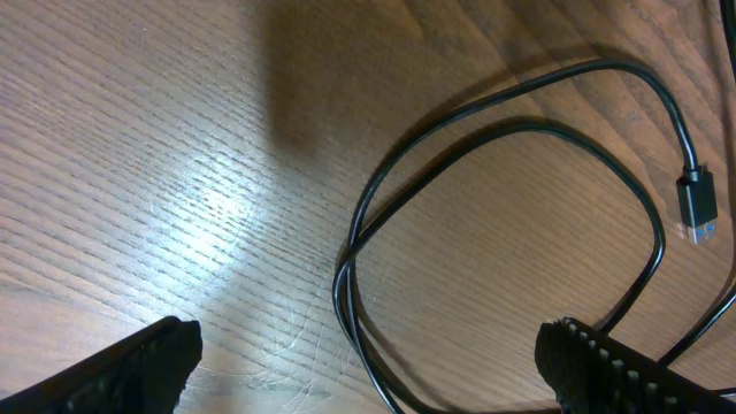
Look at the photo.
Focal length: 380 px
The plug at pixel (x=696, y=189) — depth?
[a] 322 millimeters
[b] 190 millimeters
Answer: [b] 190 millimeters
what's the side-to-side gap from the fingers to the plug at pixel (x=696, y=189)
[a] right by 168 millimeters
[b] left by 168 millimeters
Answer: [a] right by 168 millimeters
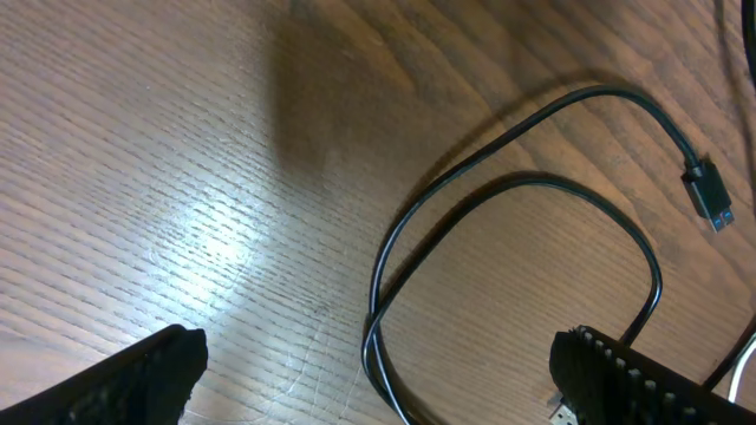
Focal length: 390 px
The black plug at pixel (x=702, y=178) — depth?
[a] 195 millimeters
[b] 591 millimeters
[c] 339 millimeters
Answer: [a] 195 millimeters
what's the side-to-side gap from the fingers to the black plug at pixel (x=702, y=178)
[a] left by 166 millimeters
[b] right by 166 millimeters
Answer: [b] right by 166 millimeters
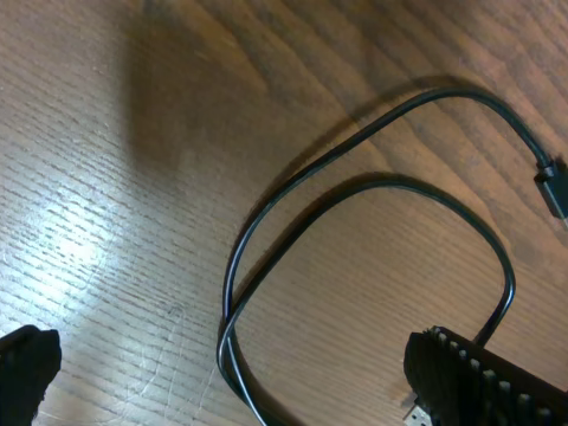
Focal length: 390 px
The plug at pixel (x=556, y=184) — depth?
[a] 406 millimeters
[b] 195 millimeters
[c] 843 millimeters
Answer: [b] 195 millimeters
what's the side-to-side gap from the fingers to the plug at pixel (x=556, y=184)
[a] right by 166 millimeters
[b] left by 166 millimeters
Answer: [a] right by 166 millimeters
